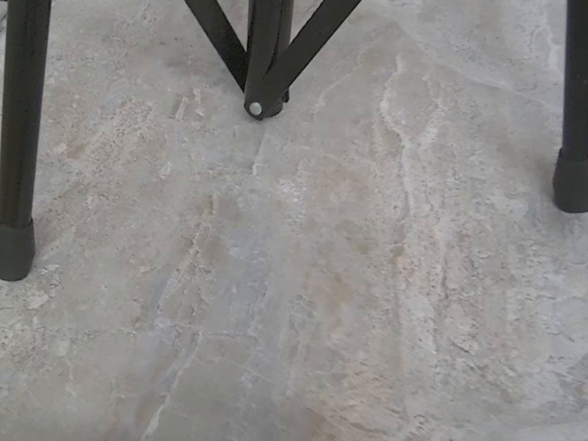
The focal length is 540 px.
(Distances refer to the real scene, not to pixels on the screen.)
Q1. How far is the spot at (173, 359) away from the spot at (284, 206)? Tell me briefly.
A1. Estimated: 3.3 inches.

Q2. am i right that the spot at (92, 266) is further from camera than the spot at (323, 185)
(yes/no)
A2. no

Q3. Say the depth of the spot at (124, 46). Tell me briefly.
A3. The spot at (124, 46) sits about 12.3 inches away.

Q4. Work out which of the spot at (284, 206) and the spot at (134, 360) is closer to the camera. Tell me briefly.
A4. The spot at (134, 360) is the nearer one.

Q5. hey which is further back, the spot at (173, 359) or the spot at (538, 250)
Tell me briefly.
A5. The spot at (538, 250) is farther.

Q6. How far is the spot at (323, 185) away from the spot at (124, 46)? Tell me briefly.
A6. Straight line: 6.0 inches.

